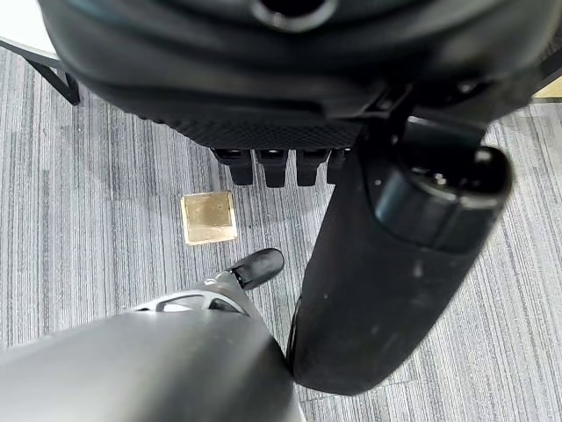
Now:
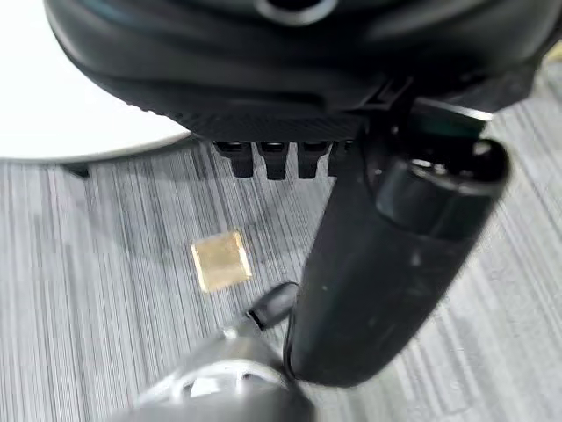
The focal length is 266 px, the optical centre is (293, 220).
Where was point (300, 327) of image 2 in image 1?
on the gripper
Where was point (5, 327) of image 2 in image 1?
out of view
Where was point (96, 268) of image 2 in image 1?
[74, 202]
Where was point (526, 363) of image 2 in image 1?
[464, 350]
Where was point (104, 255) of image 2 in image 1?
[86, 190]
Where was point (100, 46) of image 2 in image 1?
on the gripper
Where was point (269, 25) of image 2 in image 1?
on the gripper
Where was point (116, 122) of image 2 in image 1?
hidden
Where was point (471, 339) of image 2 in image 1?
hidden
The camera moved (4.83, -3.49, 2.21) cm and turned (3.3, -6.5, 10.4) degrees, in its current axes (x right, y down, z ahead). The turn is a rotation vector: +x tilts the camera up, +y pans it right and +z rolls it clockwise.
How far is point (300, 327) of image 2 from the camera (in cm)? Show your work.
Same point in image 1: it moves with the camera, so can't triangulate
Depth ≈ 7.7 cm
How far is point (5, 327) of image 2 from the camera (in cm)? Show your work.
Same point in image 1: out of view, so can't triangulate
Depth ≈ 61.2 cm
